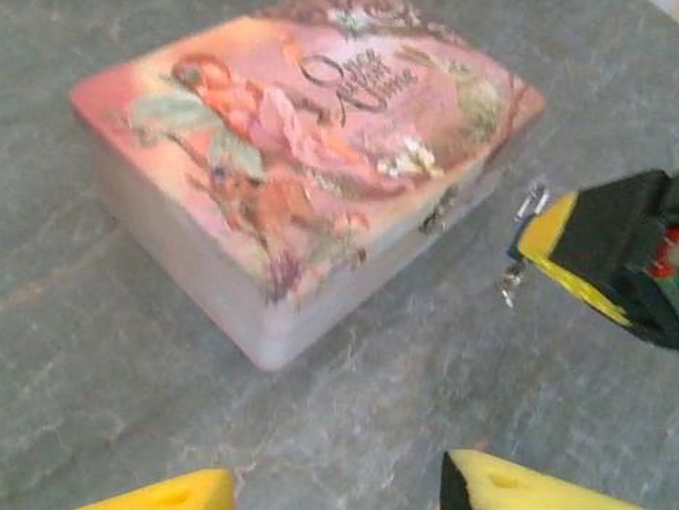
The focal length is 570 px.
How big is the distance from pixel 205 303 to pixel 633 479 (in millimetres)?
264

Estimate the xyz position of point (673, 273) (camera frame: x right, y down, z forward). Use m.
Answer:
(0.113, 0.006, 0.191)

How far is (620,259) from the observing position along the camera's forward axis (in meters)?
0.229

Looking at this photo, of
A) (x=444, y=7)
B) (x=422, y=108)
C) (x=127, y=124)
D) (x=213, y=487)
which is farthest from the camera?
(x=444, y=7)

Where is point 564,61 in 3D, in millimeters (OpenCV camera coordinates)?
(224, -192, 567)

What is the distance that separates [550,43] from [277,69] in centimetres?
36.2

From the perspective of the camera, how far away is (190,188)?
0.275m

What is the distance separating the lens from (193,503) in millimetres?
74

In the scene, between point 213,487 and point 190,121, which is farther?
point 190,121

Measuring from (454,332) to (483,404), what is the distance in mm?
48

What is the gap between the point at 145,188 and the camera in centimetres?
28.5

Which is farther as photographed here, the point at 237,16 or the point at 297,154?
the point at 237,16

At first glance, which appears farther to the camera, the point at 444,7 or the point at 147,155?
the point at 444,7

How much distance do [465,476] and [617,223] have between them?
0.191 meters

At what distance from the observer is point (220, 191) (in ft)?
0.911

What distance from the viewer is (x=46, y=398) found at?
0.941ft

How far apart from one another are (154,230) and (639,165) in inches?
16.00

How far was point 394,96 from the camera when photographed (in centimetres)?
34.6

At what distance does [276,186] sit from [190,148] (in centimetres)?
4.9

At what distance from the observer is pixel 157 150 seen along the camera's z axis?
286mm

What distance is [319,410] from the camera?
0.310 m

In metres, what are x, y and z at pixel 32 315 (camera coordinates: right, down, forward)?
(-0.173, 0.034, 0.312)

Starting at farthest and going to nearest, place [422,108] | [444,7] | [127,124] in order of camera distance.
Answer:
[444,7], [422,108], [127,124]
